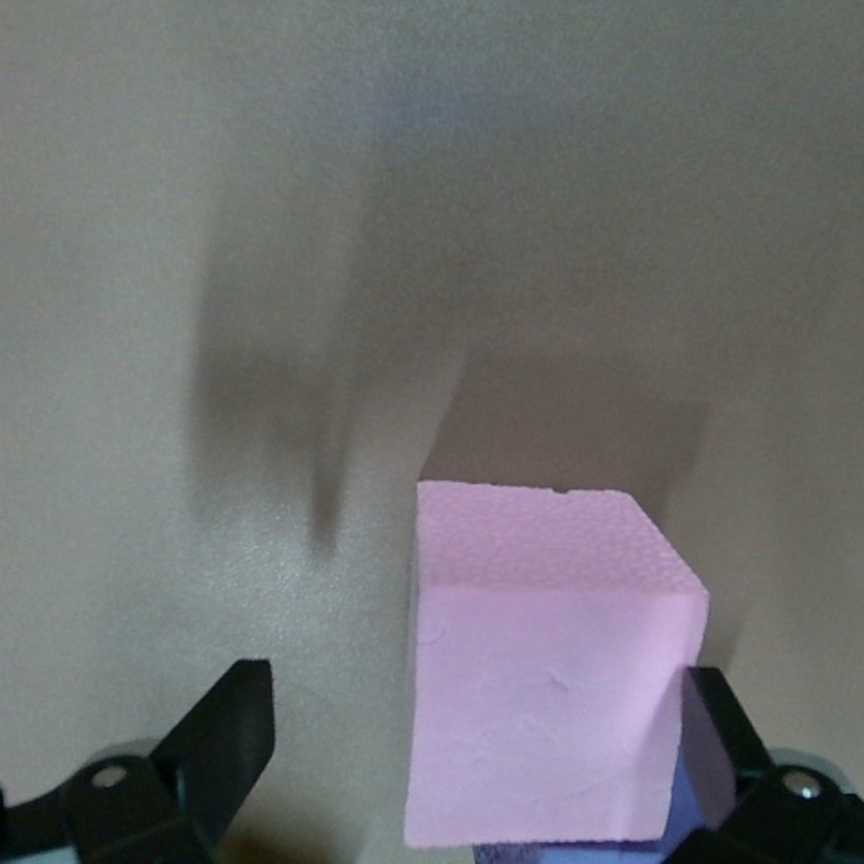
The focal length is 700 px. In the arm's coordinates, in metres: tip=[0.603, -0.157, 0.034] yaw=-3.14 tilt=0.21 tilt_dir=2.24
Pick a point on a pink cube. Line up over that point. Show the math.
Pink cube: pixel (542, 684)
Going straight down, the gripper lands at: (478, 703)
Gap right in the picture: about 0.012 m
Gap up in the picture: about 0.015 m
Picture right, in the arm's axes = (cos(yaw), sin(yaw)) = (cos(-3.14), sin(-3.14)) = (-1.000, -0.002)
Picture up, in the arm's axes = (-sin(yaw), cos(yaw)) = (0.002, -1.000)
Move = gap right * picture right + gap up * picture up = 0.012 * (-1.000, -0.002) + 0.015 * (0.002, -1.000) = (-0.012, -0.015) m
New position = tip + move = (0.603, -0.157) + (-0.012, -0.015) = (0.591, -0.172) m
Distance to move = sqrt((-0.012)^2 + (-0.015)^2) = 0.019 m
Lined up before moving (within 0.02 m)? 0.019 < 0.02, so yes
